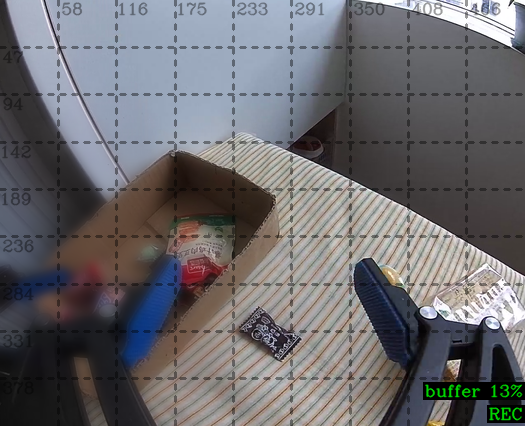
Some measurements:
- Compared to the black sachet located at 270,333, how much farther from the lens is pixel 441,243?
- about 3.2 centimetres
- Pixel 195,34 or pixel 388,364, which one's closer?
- pixel 388,364
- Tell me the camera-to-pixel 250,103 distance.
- about 41.4 centimetres
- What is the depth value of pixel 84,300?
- about 21.4 centimetres
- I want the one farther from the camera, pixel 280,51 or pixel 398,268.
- pixel 280,51
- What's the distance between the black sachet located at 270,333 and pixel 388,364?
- about 11.4 centimetres
